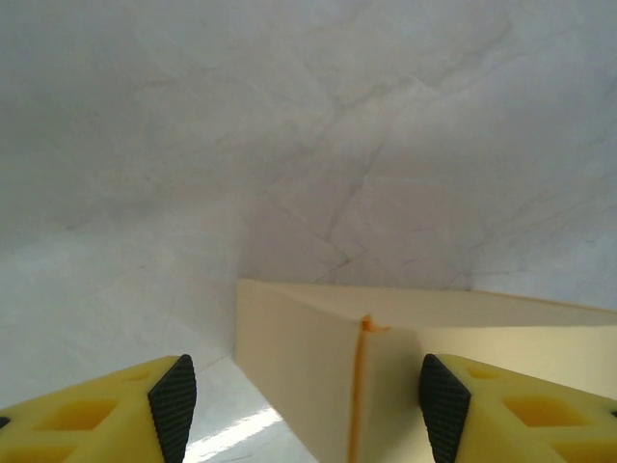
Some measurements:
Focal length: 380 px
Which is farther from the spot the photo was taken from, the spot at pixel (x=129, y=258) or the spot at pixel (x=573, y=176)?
the spot at pixel (x=573, y=176)
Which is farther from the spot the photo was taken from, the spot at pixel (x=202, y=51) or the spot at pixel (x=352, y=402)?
the spot at pixel (x=202, y=51)
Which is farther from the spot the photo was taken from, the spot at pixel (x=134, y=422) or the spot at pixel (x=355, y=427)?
the spot at pixel (x=355, y=427)
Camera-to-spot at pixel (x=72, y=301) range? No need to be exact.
~15 cm
